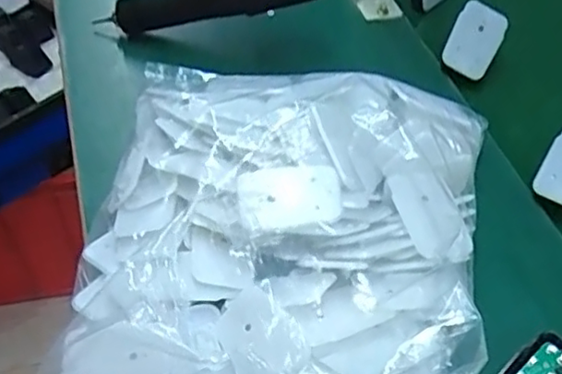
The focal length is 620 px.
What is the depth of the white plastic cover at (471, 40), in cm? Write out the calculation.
Endpoints: (490, 7), (455, 72)
Actual span ≈ 6.9 cm
Span in pixels = √((490 − 455)² + (72 − 7)²) = 74 px
Distance = focal length × actual span ÷ span in pixels = 620 × 6.9 ÷ 74 = 57.8 cm
